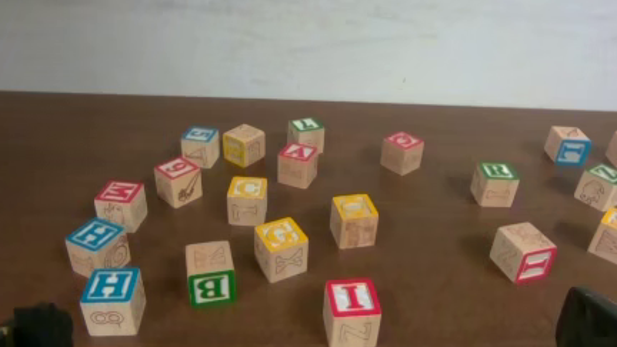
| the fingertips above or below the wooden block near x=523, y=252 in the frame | below |
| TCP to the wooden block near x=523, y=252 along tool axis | 20 centimetres |
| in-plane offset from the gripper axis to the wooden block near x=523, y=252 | 16 centimetres right and 13 centimetres down |
